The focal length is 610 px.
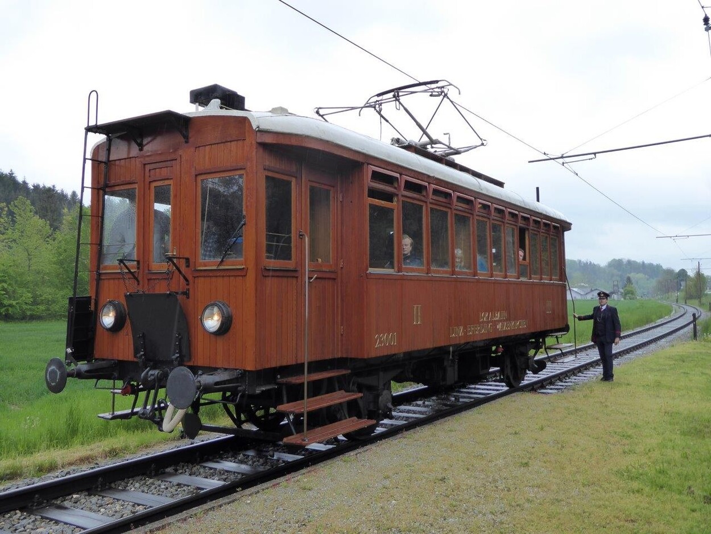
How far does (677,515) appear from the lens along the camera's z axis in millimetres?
4418

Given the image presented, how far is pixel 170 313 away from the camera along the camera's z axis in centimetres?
574

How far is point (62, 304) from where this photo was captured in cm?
3212

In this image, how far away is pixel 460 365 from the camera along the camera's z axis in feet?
33.1

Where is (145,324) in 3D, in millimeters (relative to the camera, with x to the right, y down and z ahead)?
(-2013, 549, 5863)

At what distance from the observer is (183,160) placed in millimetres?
5934

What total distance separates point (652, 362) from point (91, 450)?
40.5 ft

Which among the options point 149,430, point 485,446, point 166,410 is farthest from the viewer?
point 149,430

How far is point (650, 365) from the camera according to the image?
1348 cm

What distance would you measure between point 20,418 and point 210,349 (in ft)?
13.6

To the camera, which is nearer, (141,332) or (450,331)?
(141,332)

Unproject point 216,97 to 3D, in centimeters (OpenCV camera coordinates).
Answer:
(-145, -178, 639)

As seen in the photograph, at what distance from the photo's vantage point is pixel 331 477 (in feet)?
17.4

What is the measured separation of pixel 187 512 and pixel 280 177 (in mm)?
2990

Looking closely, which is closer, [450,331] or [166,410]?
[166,410]

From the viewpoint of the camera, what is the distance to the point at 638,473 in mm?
5332

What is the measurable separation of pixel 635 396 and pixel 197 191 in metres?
7.39

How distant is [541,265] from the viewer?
38.3 ft

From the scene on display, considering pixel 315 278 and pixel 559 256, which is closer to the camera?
pixel 315 278

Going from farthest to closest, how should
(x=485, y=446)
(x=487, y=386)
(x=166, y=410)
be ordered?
(x=487, y=386) → (x=485, y=446) → (x=166, y=410)

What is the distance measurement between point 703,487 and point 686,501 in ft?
1.42

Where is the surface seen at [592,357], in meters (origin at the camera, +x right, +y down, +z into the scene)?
(6.21, 2.37, 15.95)

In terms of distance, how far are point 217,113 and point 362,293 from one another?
89.8 inches
